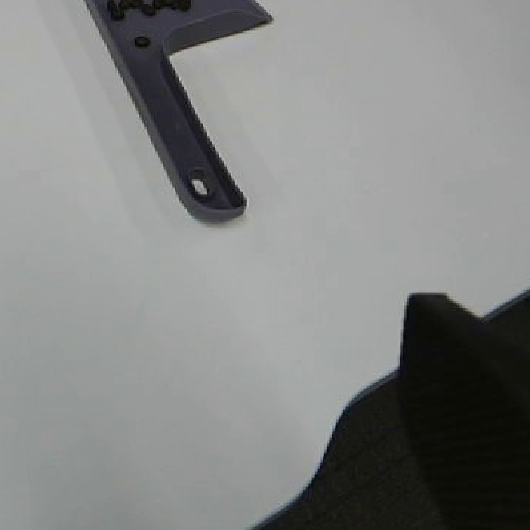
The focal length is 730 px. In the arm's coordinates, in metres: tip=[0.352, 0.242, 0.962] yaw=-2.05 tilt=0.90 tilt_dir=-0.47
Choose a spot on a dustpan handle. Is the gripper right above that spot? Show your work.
Dustpan handle: pixel (193, 150)
Where the gripper would land: (172, 505)
Gap right in the picture ≈ 0.011 m
Gap up in the picture ≈ 0.179 m
Picture right, in the arm's axes = (cos(yaw), sin(yaw)) = (cos(-2.05), sin(-2.05)) = (-0.461, -0.887)
Picture up, in the arm's axes = (-sin(yaw), cos(yaw)) = (0.887, -0.461)
Move = gap right × picture right + gap up × picture up = 0.011 × (-0.461, -0.887) + 0.179 × (0.887, -0.461) = (0.154, -0.092) m
Target = tip + move = (0.352, 0.242) + (0.154, -0.092) = (0.506, 0.150) m
Length of the move = √(0.154² + (-0.092)²) = 0.179 m
Lined up (within 0.02 m)? 0.179 ≥ 0.02, so no
